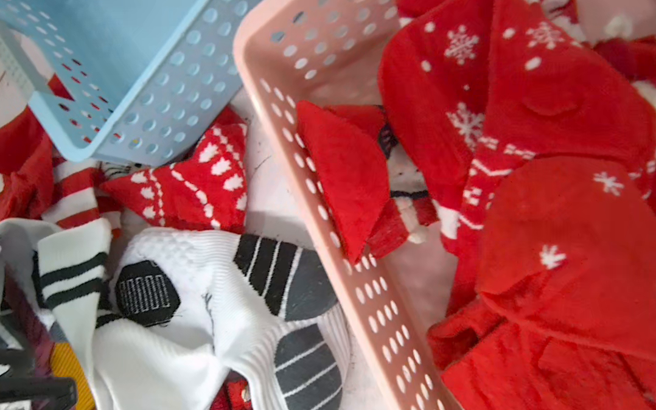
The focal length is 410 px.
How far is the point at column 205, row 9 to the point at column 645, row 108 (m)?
0.218 m
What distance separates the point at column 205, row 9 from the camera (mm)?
232 mm
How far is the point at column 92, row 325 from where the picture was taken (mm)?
250 mm
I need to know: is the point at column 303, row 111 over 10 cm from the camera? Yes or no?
yes
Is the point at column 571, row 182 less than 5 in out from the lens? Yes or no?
no
